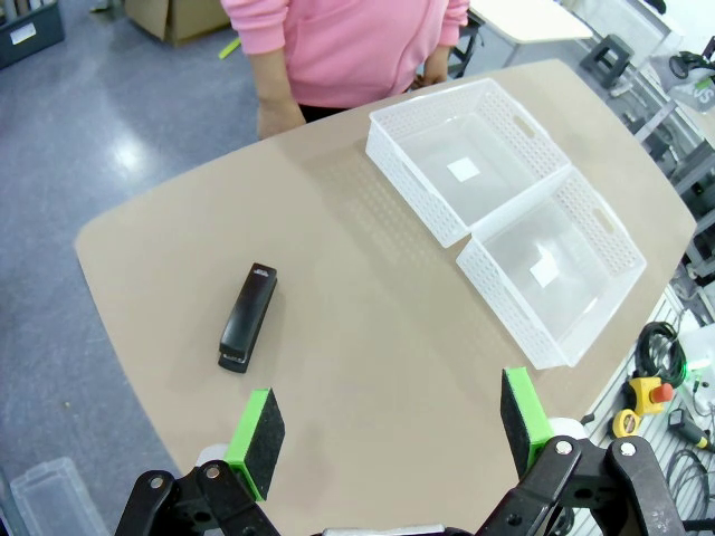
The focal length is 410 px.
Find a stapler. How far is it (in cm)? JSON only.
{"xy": [247, 316], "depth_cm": 40.2}
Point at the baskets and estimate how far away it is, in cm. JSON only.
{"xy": [507, 324], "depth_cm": 52.0}
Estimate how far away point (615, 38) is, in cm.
264.2
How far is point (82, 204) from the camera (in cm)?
136.8
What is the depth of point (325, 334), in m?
0.47
